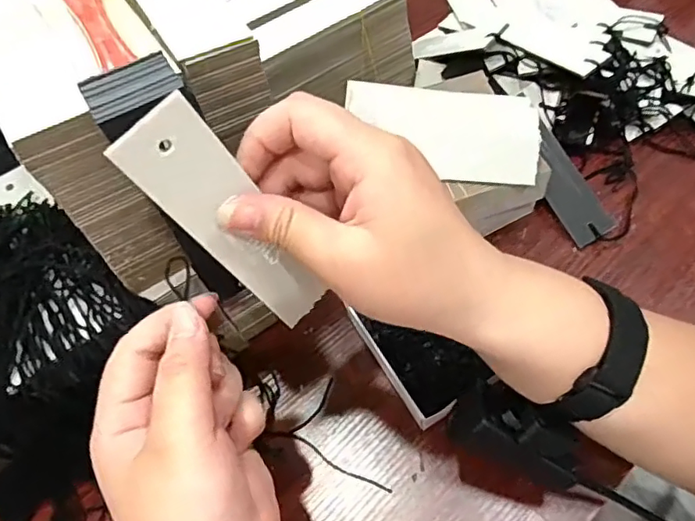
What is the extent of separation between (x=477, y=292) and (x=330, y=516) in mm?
193

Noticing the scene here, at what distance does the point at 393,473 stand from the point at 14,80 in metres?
0.277

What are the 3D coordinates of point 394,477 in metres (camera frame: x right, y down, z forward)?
(0.030, 0.132, 0.350)

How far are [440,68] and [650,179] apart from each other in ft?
0.647

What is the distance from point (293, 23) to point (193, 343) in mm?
263

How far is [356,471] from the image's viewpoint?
0.354 metres

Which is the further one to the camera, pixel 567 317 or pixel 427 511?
pixel 427 511

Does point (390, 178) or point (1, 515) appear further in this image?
point (1, 515)

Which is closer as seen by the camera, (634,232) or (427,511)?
(427,511)

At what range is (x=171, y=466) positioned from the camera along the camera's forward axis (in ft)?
0.775

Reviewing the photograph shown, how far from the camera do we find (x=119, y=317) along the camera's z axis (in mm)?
305

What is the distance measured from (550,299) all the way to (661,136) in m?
0.308

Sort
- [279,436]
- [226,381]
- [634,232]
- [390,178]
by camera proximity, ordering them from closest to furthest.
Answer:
[390,178], [226,381], [279,436], [634,232]

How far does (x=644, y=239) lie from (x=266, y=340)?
11.48 inches

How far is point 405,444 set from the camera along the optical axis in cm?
36.1

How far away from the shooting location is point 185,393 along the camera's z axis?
0.242 meters

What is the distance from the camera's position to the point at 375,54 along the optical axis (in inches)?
17.75

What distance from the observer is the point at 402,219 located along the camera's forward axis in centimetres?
21.5

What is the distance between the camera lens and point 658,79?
1.473 ft

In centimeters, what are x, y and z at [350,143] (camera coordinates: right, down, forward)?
(0.2, -4.4, 21.5)

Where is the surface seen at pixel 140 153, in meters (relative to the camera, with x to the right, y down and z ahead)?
(-0.068, -0.036, 0.202)

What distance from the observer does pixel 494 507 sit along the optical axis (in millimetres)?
337

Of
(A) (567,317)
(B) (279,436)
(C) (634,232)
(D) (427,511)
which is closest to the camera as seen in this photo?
(A) (567,317)
